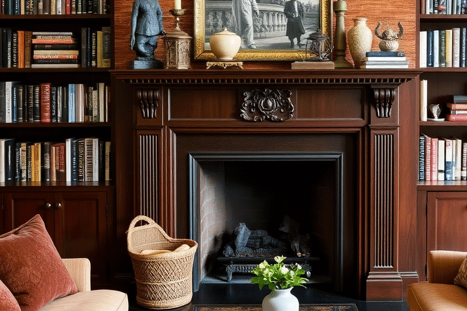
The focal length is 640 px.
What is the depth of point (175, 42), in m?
3.916
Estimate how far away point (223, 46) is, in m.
3.910
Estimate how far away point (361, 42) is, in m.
3.906
